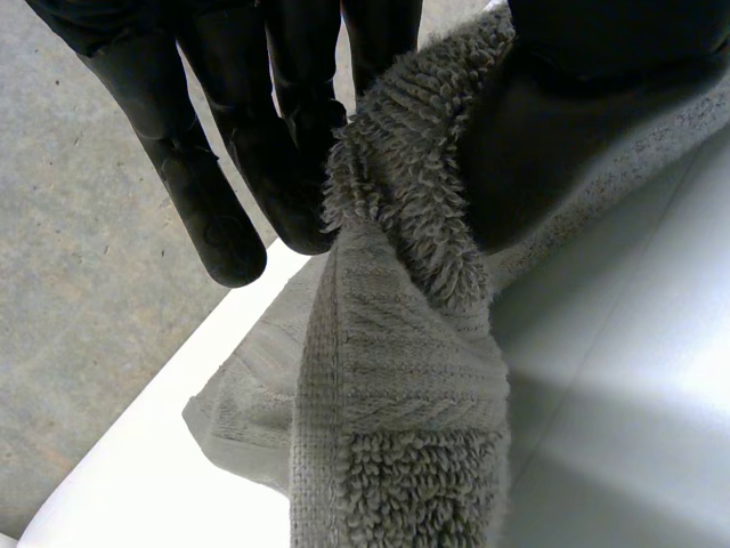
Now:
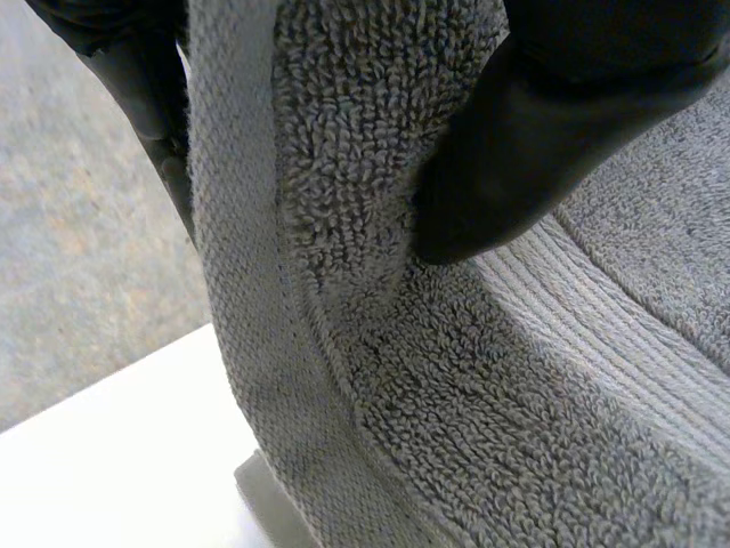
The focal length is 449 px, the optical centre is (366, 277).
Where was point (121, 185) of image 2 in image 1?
[88, 230]
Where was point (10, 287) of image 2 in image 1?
[41, 343]
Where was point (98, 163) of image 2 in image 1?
[62, 220]
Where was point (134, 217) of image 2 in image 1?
[111, 252]
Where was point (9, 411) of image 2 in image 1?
[86, 434]
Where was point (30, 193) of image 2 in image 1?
[20, 266]
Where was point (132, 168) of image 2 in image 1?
[90, 212]
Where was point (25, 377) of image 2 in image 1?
[86, 406]
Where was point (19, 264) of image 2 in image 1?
[40, 323]
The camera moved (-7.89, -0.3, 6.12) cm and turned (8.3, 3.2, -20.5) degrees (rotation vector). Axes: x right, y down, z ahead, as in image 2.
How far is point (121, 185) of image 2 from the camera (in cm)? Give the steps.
Same point in image 1: (88, 230)
Lens distortion: small
Without the rotation = (88, 230) rotated by (-8.3, -3.2, 20.5) degrees = (82, 193)
Disparity in x = 82 - 121 = -39 px
Pixels from centre = 82 - 366 = -284 px
Depth = (focal length * move right - pixels from centre * move ahead) / disparity = (449 * (-7.89) - (-284) * 6.12) / (-39) = (-3542.61 - (-1738.08)) / (-39) = -1804.53 / (-39) = 46.3 cm
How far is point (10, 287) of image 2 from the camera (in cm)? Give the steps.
Same point in image 1: (41, 343)
Lens distortion: small
Without the rotation = (41, 343) rotated by (-8.3, -3.2, 20.5) degrees = (-18, 283)
Disparity in x = -18 - 10 = -28 px
Pixels from centre = -18 - 366 = -384 px
Depth = (focal length * move right - pixels from centre * move ahead) / disparity = (449 * (-7.89) - (-384) * 6.12) / (-28) = (-3542.61 - (-2350.08)) / (-28) = -1192.53 / (-28) = 42.6 cm
